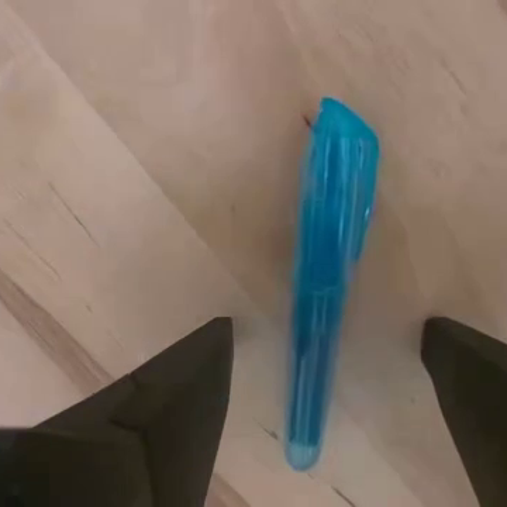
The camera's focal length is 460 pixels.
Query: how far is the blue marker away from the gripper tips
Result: 22 mm
